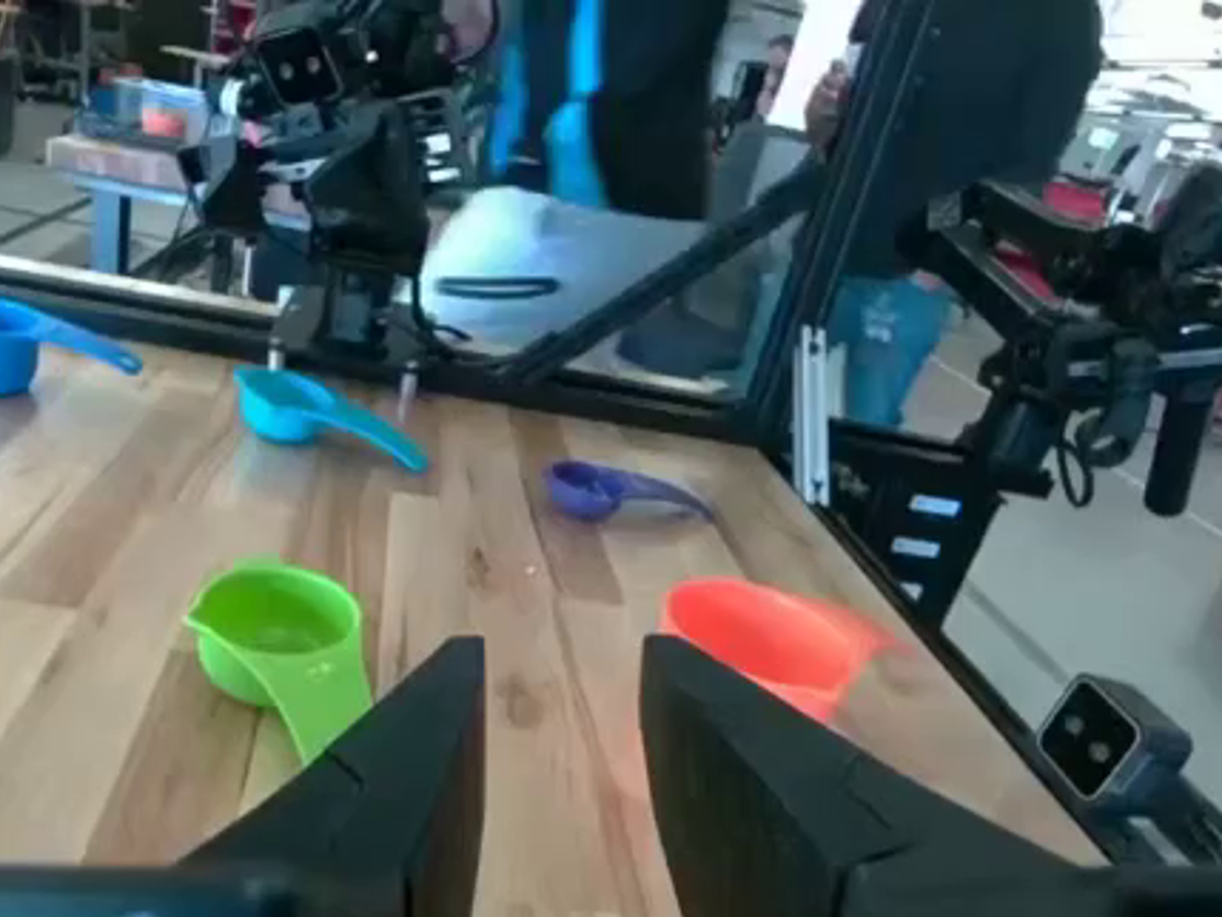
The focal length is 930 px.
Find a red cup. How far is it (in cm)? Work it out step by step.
Location: (799, 642)
Opposite edges: (691, 581), (853, 677)
Size in pixels = √((853 - 691)² + (677 - 581)²) = 188 px
True size ≈ 8.0 cm
Depth = focal length · true size / size in pixels = 930 · 8.0 / 188 = 39.6 cm
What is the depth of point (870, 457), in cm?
81.3
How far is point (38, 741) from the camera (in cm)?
32.8
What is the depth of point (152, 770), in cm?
32.8
